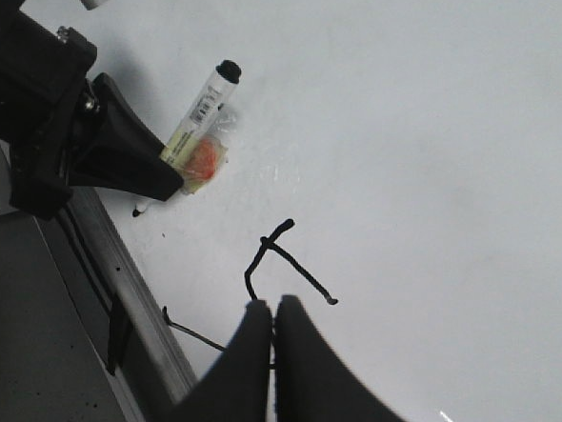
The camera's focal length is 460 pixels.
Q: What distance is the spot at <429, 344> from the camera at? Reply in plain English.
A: 24.5 centimeters.
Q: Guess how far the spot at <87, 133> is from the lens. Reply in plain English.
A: The camera is 25.6 centimeters from the spot at <87, 133>.
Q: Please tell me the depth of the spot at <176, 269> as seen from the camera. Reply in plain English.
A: I'd say 31.2 centimeters.
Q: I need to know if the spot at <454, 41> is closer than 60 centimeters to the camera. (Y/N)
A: Y
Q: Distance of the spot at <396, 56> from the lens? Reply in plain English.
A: The camera is 28.7 centimeters from the spot at <396, 56>.
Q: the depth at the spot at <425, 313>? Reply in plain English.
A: I'd say 24.8 centimeters.
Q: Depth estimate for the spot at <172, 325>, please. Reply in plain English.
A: About 30.4 centimeters from the camera.
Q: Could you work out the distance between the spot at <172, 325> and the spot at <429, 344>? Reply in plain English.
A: Roughly 15.9 centimeters in a straight line.
